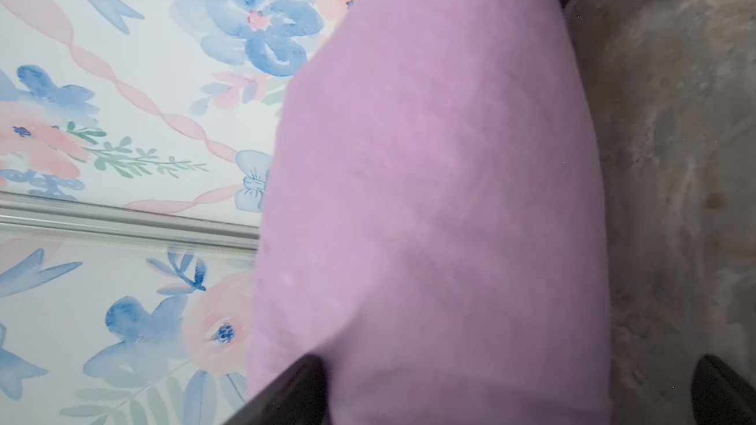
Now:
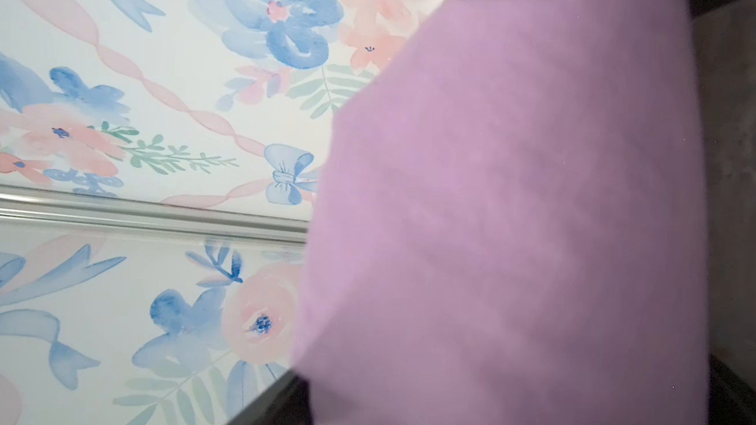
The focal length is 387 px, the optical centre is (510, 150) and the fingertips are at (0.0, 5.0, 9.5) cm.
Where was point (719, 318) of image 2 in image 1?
[627, 271]
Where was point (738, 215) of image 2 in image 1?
[642, 191]
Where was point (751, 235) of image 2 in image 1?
[650, 205]
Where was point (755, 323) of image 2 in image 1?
[651, 271]
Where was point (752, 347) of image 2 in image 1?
[648, 290]
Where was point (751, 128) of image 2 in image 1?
[653, 123]
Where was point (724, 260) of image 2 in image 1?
[632, 226]
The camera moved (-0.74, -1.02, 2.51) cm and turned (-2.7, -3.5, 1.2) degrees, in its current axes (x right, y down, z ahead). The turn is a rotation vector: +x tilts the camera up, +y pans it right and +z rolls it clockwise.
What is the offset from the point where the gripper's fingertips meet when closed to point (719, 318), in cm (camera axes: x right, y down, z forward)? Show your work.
In image 1: (627, 271)
Lens distortion: small
Corrected for the turn = (627, 271) rotated by (2.7, 3.5, -1.2) degrees = (654, 251)
Shift in y = 251 - 318 = -67 px
Pixels from centre = 251 - 150 = 101 px
Depth = (focal length * move down - pixels from centre * move ahead) / shift = (387 * (-1.02) - 101 * 2.51) / (-67) = (-394.74 - 253.51) / (-67) = -648.25 / (-67) = 9.7 cm
Right of the camera ~ 5.2 cm
Down from the camera ~ 3.9 cm
From the fingertips = (right, down, depth) - fingertips = (5.2, 3.9, 9.7) - (0.0, 5.0, 9.5) = (5.2, -1.1, 0.2) cm
If I closed now, would that point be between the fingertips? no
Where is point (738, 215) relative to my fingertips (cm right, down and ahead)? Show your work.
In image 1: (642, 191)
Lens distortion: small
Corrected for the turn = (642, 191) rotated by (2.7, 3.5, -1.2) degrees = (669, 170)
Shift in x = 669 - 738 = -69 px
Pixels from centre = 669 - 510 = 159 px
Depth = (focal length * move right - pixels from centre * move ahead) / shift = (387 * (-0.74) - 159 * 2.51) / (-69) = (-286.38 - 399.09) / (-69) = -685.47 / (-69) = 9.9 cm
Right of the camera ~ 5.9 cm
Down from the camera ~ 1.5 cm
From the fingertips = (right, down, depth) - fingertips = (5.9, 1.5, 9.9) - (0.0, 5.0, 9.5) = (5.9, -3.5, 0.4) cm
If I closed now, would that point be between the fingertips? no
